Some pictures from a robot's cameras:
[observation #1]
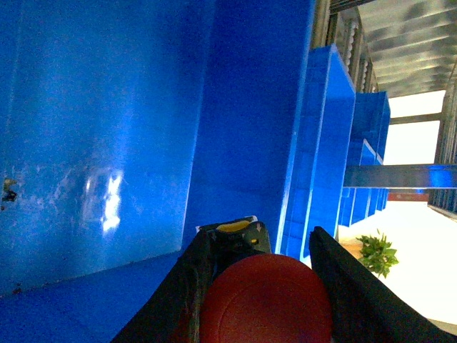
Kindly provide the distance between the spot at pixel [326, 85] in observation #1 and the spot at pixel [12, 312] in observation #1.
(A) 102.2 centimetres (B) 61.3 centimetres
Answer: (B) 61.3 centimetres
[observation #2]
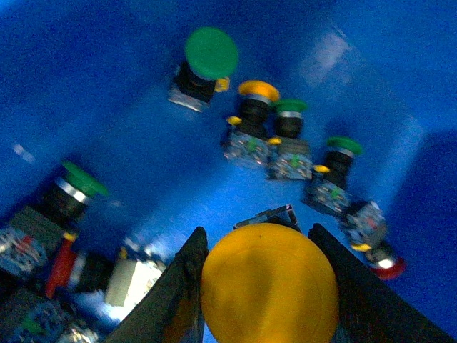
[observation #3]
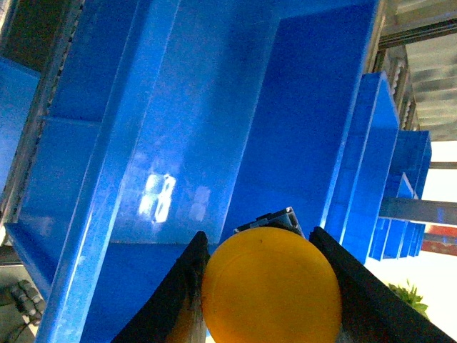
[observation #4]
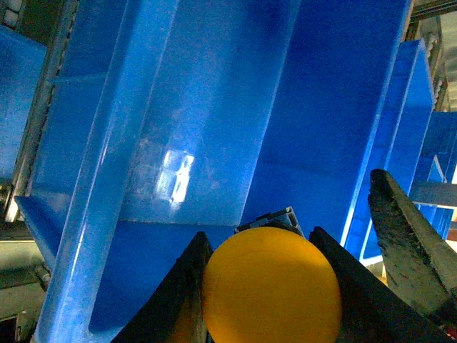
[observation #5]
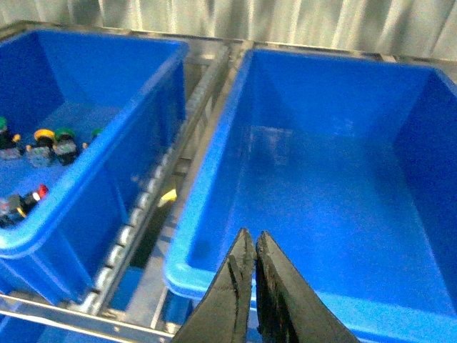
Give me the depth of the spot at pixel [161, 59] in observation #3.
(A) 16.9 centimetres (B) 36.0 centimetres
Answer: (A) 16.9 centimetres
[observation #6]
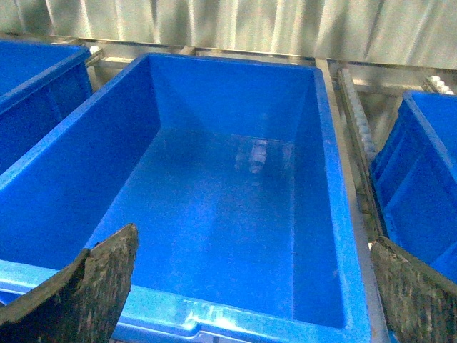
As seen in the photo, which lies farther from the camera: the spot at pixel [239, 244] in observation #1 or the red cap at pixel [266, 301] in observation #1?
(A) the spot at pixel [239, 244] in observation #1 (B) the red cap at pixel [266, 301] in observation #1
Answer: (A) the spot at pixel [239, 244] in observation #1
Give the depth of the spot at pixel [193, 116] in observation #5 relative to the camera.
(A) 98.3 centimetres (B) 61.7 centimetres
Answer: (B) 61.7 centimetres
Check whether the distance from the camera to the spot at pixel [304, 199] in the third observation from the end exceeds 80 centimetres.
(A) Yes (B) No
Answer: (B) No
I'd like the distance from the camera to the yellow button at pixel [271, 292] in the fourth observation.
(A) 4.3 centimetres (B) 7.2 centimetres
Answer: (B) 7.2 centimetres
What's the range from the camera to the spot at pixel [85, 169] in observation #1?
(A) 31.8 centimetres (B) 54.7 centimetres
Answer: (A) 31.8 centimetres
